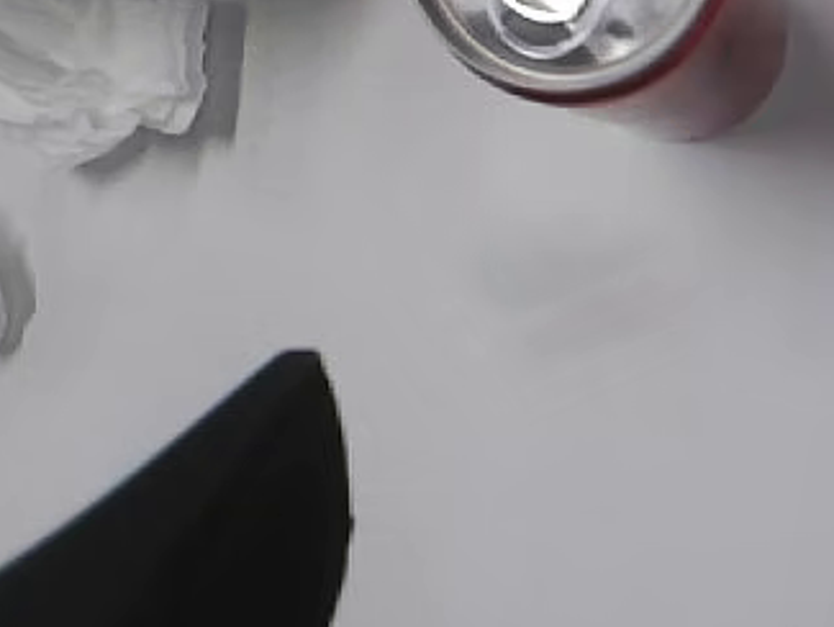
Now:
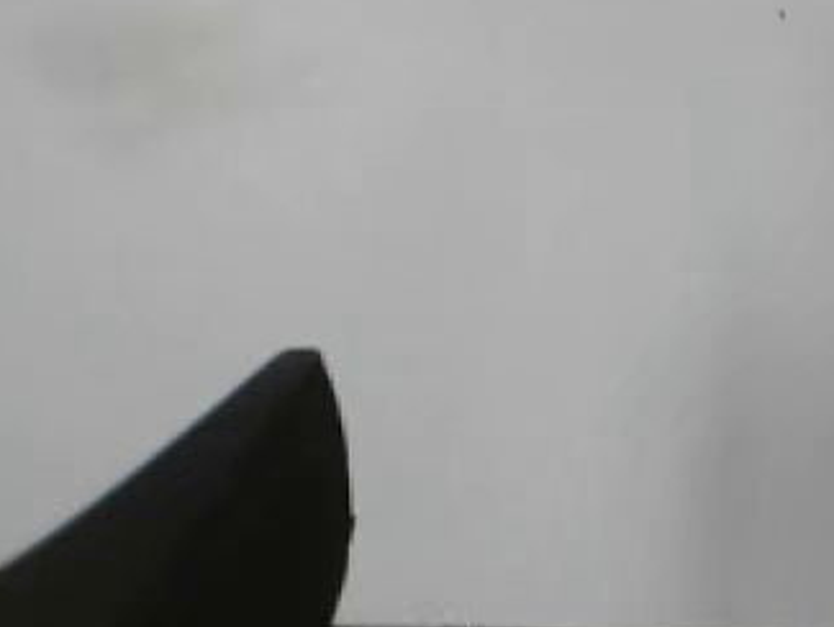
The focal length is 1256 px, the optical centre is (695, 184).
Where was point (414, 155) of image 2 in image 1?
[783, 345]
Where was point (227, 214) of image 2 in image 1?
[616, 382]
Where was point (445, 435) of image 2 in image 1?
[792, 610]
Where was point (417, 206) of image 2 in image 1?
[782, 392]
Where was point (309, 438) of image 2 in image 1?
on the gripper
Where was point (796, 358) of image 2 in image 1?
out of view
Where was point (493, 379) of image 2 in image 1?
out of view
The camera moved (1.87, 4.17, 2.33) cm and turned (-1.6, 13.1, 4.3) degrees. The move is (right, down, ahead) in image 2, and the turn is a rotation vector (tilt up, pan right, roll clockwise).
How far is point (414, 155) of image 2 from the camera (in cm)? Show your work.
Same point in image 1: (783, 345)
Lens distortion: small
With the camera's turn undone = (783, 345) rotated by (1.6, -13.1, -4.3) degrees = (505, 314)
Disparity in y = 314 - 155 = 159 px
Pixels from centre = 314 - 184 = 130 px
Depth = (focal length × move down - pixels from centre × move ahead) / disparity = (1256 × 4.17 - 130 × 2.33) / 159 = (5237.52 - 302.9) / 159 = 4934.62 / 159 = 31.0 cm
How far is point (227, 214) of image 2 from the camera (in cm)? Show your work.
Same point in image 1: (616, 382)
Lens distortion: small
With the camera's turn undone = (616, 382) rotated by (1.6, -13.1, -4.3) degrees = (334, 370)
Disparity in y = 370 - 214 = 156 px
Pixels from centre = 370 - 184 = 186 px
Depth = (focal length × move down - pixels from centre × move ahead) / disparity = (1256 × 4.17 - 186 × 2.33) / 156 = (5237.52 - 433.38) / 156 = 4804.14 / 156 = 30.8 cm
